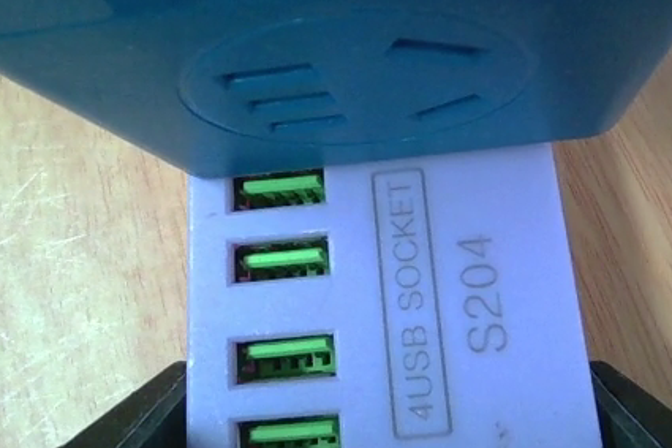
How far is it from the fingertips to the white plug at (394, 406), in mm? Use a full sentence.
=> The separation between the fingertips and the white plug at (394, 406) measures 22 mm.
